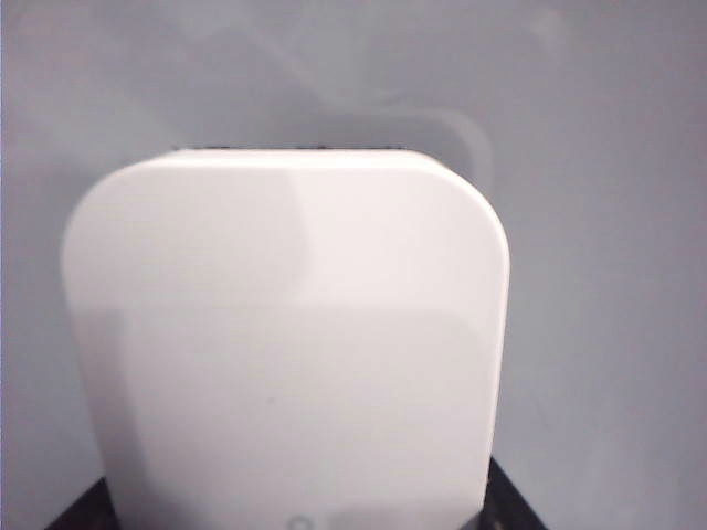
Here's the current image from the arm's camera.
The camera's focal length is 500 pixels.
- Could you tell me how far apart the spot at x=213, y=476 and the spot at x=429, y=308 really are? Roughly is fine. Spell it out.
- two inches
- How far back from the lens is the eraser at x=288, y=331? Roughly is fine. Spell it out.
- three inches
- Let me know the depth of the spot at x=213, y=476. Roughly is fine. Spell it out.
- three inches
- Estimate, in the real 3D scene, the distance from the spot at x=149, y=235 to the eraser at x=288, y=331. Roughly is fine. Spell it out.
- one inch
